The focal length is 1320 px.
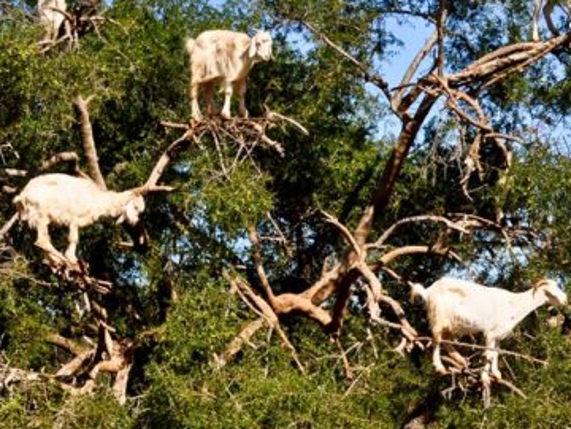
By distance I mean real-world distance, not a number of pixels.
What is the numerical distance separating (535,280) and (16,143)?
5823mm

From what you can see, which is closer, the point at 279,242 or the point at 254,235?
the point at 254,235

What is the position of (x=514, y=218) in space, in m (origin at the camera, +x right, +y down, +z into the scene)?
(2.69, 0.05, 15.56)

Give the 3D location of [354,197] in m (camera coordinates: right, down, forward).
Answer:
(0.88, -0.21, 16.82)

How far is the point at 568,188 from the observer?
14.4 metres

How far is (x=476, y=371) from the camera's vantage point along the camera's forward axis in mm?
13247

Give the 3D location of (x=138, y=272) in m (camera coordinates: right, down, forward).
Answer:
(-1.80, 0.71, 16.18)

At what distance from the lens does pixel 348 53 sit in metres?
15.8

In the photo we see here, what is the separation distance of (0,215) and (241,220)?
324 cm

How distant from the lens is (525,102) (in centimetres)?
1669

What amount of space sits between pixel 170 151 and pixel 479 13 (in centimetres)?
500

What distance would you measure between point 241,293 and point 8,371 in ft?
8.72

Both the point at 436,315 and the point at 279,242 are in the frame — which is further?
the point at 279,242

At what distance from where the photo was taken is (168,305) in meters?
15.1

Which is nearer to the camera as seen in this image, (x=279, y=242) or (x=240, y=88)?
(x=240, y=88)

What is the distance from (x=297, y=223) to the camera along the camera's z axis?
1704 centimetres

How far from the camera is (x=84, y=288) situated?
1340 cm

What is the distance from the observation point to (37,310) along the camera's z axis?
14.3 metres

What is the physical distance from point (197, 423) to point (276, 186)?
505cm

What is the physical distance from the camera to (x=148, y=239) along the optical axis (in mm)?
14976

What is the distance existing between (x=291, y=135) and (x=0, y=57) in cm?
444
